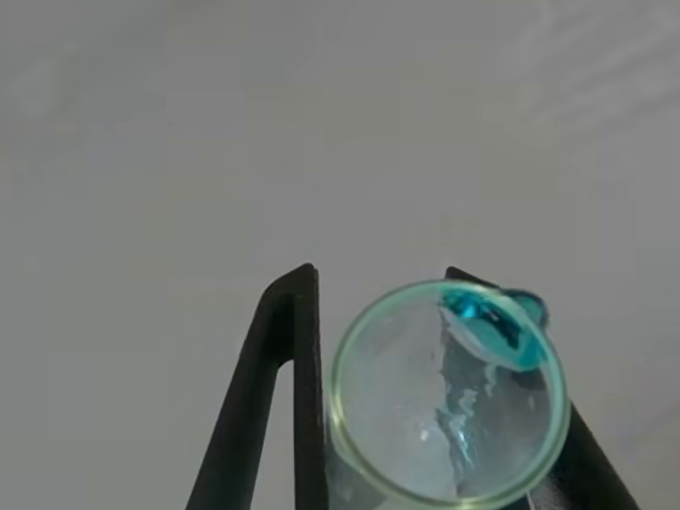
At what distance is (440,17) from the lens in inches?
15.58

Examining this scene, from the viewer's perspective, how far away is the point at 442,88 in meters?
0.41

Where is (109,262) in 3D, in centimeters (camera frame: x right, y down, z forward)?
(-12.3, 0.5, 41.6)

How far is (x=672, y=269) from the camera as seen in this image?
500 millimetres

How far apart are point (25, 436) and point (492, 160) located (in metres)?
0.31

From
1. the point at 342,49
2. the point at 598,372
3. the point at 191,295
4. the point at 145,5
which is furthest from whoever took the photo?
the point at 598,372

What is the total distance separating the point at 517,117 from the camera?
430 millimetres

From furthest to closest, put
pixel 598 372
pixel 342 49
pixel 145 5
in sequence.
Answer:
pixel 598 372 > pixel 342 49 > pixel 145 5

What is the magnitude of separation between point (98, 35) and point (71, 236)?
0.338 ft

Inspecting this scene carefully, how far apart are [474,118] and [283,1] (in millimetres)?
117

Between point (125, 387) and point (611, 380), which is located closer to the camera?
point (125, 387)

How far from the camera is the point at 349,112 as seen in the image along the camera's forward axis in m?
0.41

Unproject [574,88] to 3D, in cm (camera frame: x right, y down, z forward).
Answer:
(12.4, -8.7, 42.9)

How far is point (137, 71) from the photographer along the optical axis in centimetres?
37.6

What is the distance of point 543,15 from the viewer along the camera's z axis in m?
0.41

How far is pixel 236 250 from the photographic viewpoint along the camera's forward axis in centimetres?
42.8

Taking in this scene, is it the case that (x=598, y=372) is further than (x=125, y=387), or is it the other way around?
(x=598, y=372)

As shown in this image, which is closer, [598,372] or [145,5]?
[145,5]

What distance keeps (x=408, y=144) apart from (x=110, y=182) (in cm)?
15.5

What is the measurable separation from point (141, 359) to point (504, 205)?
22.5 centimetres

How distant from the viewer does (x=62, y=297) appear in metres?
0.42

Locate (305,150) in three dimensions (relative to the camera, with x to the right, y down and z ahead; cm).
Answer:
(-1.8, -5.3, 41.1)

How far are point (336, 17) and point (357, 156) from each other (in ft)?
0.23
